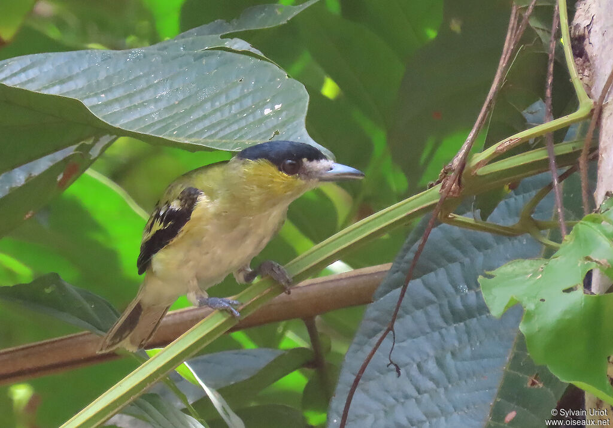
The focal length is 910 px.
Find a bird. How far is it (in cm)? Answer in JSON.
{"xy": [218, 230], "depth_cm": 36.5}
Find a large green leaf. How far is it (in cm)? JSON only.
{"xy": [448, 337], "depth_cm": 31.5}
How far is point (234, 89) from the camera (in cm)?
28.9
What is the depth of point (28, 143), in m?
0.334
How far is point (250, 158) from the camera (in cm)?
37.7
